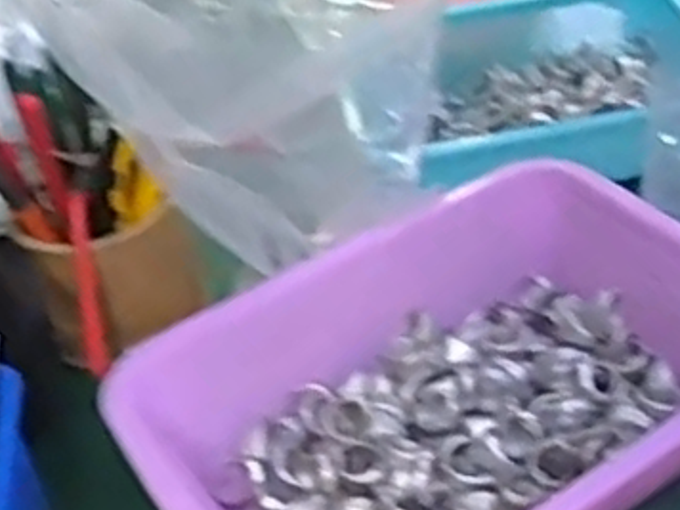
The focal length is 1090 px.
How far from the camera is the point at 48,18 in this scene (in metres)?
0.527

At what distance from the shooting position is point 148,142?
0.563 m

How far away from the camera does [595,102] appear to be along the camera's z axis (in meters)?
0.798

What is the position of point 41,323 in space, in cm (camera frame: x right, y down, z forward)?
(-17.6, 4.1, 67.7)

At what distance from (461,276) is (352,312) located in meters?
0.078

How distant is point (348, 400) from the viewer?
0.582 meters

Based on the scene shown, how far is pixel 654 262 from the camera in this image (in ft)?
1.941

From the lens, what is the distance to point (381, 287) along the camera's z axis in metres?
0.628

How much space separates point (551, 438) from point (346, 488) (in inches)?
4.20

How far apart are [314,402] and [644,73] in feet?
1.302

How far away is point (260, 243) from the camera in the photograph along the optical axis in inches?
23.63

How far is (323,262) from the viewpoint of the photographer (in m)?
0.608

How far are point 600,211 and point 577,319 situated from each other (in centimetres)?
6.3

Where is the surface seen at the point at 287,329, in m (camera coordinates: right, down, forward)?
(-0.028, 0.041, 0.606)

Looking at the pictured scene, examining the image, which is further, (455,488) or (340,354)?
(340,354)

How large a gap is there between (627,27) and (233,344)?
16.48 inches

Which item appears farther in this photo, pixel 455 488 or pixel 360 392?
pixel 360 392

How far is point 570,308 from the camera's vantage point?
620 millimetres

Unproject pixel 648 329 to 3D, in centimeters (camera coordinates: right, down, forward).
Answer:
(18.0, 4.3, 62.0)

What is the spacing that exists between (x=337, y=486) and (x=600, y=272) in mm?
198
